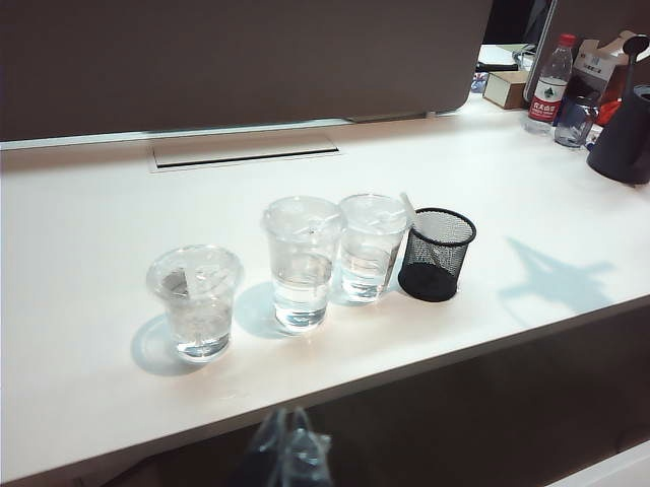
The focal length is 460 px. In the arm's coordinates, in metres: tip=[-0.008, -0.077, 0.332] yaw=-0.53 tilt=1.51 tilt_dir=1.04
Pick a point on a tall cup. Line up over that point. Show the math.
Tall cup: pixel (303, 225)
Spot straight below the gripper: below the picture
Error right in the picture ≈ -0.021 m
Error up in the picture ≈ 0.369 m
Picture right, in the arm's axes = (cos(yaw), sin(yaw)) = (cos(-0.53), sin(-0.53)) = (0.863, -0.506)
Picture up, in the arm's axes = (-sin(yaw), cos(yaw)) = (0.506, 0.863)
Move = error right × picture right + error up × picture up = -0.021 × (0.863, -0.506) + 0.369 × (0.506, 0.863) = (0.169, 0.329) m
New position = tip + move = (-0.008, -0.077) + (0.169, 0.329) = (0.161, 0.252) m
Length of the move = √(0.169² + 0.329²) = 0.370 m
Lined up before moving (within 0.02 m)? 0.370 ≥ 0.02, so no
